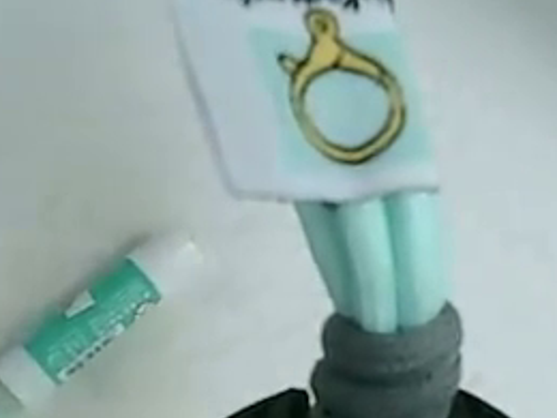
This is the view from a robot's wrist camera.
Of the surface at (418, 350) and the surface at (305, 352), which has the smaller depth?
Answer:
surface at (418, 350)
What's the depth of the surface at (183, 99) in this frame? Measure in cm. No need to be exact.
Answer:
40
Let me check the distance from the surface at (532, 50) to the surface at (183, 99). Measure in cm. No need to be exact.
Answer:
15
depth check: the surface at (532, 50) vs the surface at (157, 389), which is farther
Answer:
surface at (532, 50)
